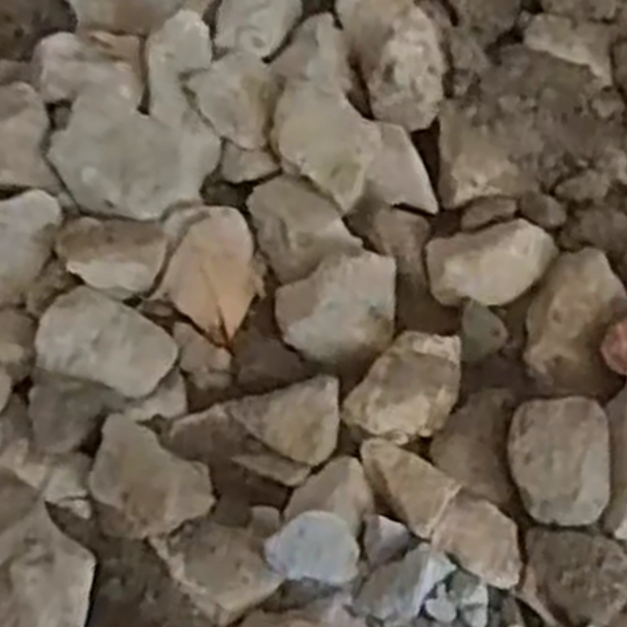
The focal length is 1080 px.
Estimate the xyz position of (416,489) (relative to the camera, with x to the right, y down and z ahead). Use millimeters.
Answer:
(65, 111, 674)

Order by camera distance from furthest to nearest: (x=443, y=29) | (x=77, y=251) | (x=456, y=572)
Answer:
(x=443, y=29), (x=77, y=251), (x=456, y=572)

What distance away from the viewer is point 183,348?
74.5 centimetres

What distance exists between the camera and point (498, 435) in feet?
2.213

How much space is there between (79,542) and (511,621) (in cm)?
26.9

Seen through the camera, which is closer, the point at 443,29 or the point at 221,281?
the point at 221,281

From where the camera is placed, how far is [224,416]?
0.704 metres

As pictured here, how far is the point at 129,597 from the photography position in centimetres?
65.0

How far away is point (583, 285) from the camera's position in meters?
0.713

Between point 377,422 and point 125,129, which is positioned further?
point 125,129

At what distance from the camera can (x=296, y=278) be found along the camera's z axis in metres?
0.743

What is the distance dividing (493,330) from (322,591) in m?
0.211

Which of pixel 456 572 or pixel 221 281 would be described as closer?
pixel 456 572

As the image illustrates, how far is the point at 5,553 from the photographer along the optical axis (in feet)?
2.066

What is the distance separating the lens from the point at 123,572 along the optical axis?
25.83 inches

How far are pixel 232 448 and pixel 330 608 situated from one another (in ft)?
0.401

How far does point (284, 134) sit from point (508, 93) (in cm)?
17.7

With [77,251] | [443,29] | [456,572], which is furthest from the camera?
[443,29]

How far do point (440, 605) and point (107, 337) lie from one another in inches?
10.73

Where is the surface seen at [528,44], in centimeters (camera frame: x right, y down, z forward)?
(16.9, -21.1, 84.3)

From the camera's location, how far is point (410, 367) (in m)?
0.691

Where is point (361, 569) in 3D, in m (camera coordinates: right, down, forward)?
(0.030, 0.158, 0.662)

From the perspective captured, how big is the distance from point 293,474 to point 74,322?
0.173 m
